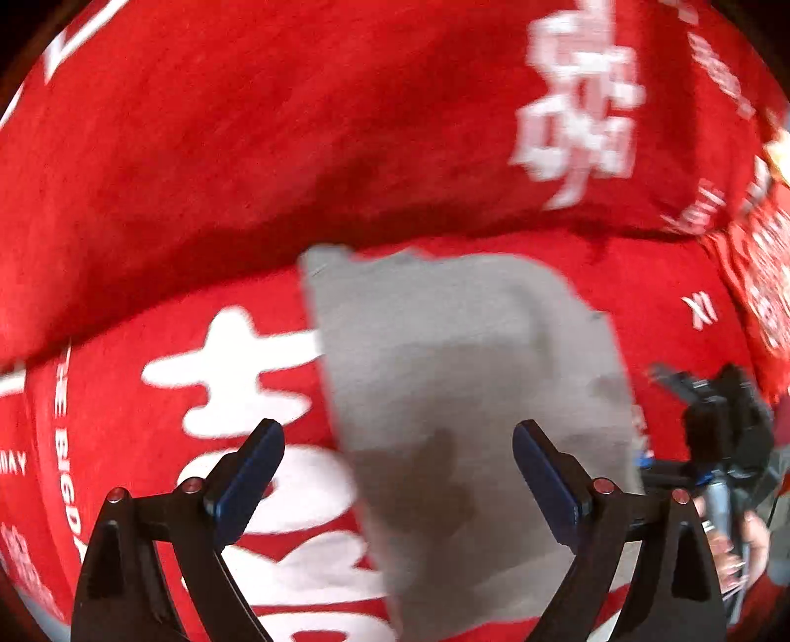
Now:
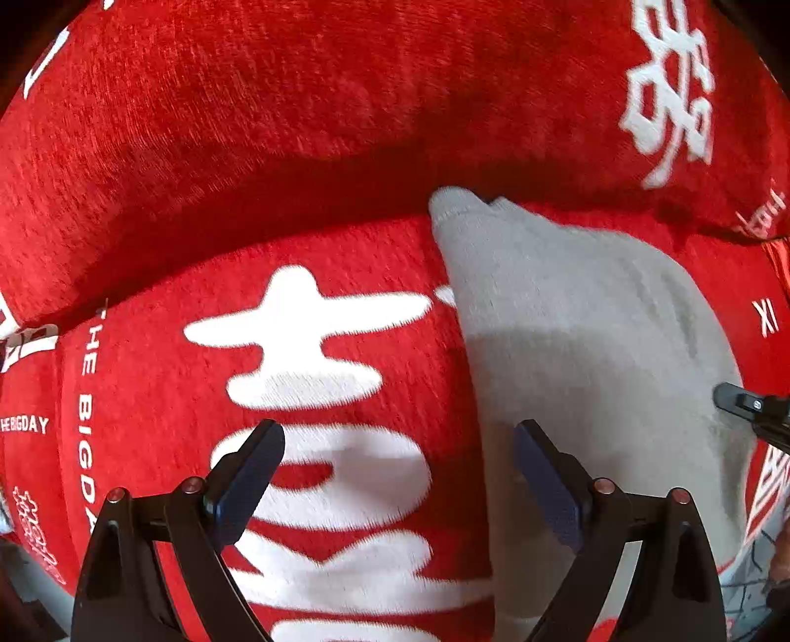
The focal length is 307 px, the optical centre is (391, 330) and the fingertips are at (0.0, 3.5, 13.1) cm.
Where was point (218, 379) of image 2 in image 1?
[176, 413]
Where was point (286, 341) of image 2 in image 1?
[229, 378]
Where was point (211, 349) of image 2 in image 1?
[166, 388]
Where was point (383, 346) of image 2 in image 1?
[308, 377]
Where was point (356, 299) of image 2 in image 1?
[285, 337]
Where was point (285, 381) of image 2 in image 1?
[231, 413]
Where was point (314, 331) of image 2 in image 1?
[251, 368]
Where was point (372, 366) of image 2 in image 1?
[301, 395]
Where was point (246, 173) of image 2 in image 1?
[181, 239]
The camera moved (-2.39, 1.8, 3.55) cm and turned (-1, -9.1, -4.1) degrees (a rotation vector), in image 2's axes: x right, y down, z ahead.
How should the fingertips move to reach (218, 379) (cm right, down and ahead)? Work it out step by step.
In image 1: (176, 413)
Lens distortion: too large to triangulate
Depth: about 19.6 cm
Right of the camera: about -12.6 cm
Down from the camera: about 3.6 cm
From the fingertips = (right, down, depth) - fingertips = (-12.6, 3.6, 19.6) - (0.0, 3.5, 13.1) = (-12.6, 0.1, 6.5) cm
Between the fingers? no
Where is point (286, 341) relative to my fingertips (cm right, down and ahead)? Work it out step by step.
In image 1: (229, 378)
Lens distortion: too large to triangulate
Depth: about 19.7 cm
Right of the camera: about -7.0 cm
Down from the camera: about 0.8 cm
From the fingertips = (right, down, depth) - fingertips = (-7.0, 0.8, 19.7) - (0.0, 3.5, 13.1) = (-7.0, -2.7, 6.6) cm
Between the fingers? no
